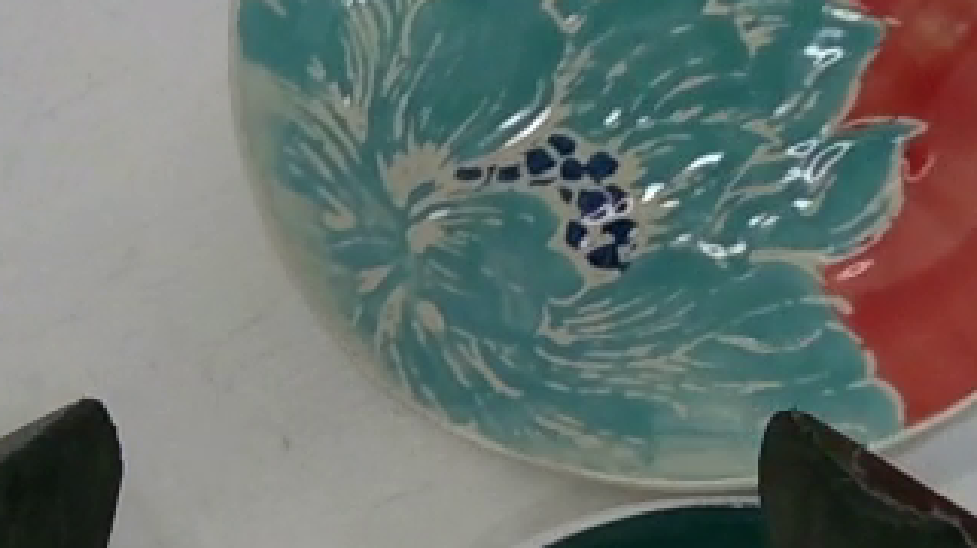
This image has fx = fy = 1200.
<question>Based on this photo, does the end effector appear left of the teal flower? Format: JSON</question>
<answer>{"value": true}</answer>
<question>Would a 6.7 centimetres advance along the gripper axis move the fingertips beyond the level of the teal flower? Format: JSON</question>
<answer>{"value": false}</answer>
